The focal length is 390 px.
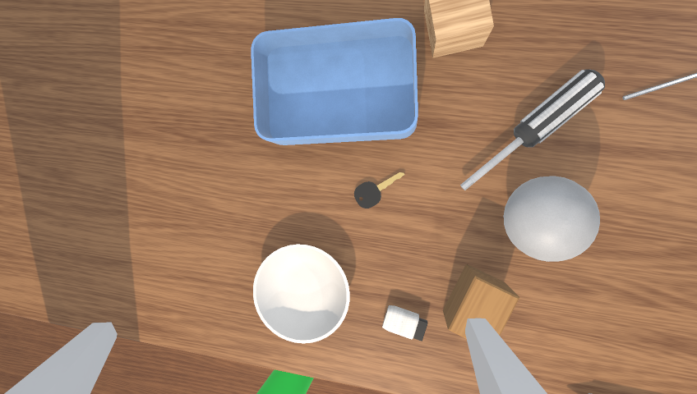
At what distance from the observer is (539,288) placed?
13.84 inches

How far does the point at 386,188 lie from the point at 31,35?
0.424 metres

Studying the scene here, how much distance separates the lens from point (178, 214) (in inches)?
15.90

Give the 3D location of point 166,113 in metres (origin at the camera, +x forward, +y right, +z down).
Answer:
(0.403, -0.190, -0.087)

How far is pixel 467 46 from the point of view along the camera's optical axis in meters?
0.344

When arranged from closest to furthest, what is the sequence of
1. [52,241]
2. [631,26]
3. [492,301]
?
1. [492,301]
2. [631,26]
3. [52,241]

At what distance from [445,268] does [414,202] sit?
0.069 m

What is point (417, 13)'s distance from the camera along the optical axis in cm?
36.1

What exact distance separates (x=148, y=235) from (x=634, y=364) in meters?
0.482

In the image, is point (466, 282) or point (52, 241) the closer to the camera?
point (466, 282)

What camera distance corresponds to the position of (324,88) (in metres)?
0.373

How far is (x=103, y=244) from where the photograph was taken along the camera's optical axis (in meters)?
0.418

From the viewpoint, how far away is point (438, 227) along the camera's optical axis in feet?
1.193

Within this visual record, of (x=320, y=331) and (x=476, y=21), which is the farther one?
(x=320, y=331)

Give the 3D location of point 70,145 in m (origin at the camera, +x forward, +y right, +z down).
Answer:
(0.421, -0.303, -0.056)

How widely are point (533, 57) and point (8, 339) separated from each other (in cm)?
182.8

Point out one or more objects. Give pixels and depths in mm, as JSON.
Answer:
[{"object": "screwdriver", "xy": [549, 116], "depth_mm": 323}, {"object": "key", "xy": [372, 191], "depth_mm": 368}, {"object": "cube", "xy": [457, 25], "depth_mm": 312}, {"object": "ball", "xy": [551, 218], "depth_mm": 284}, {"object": "bowl", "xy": [301, 293], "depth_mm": 382}, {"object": "tray", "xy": [335, 83], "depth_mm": 371}]

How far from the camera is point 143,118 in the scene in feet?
1.335
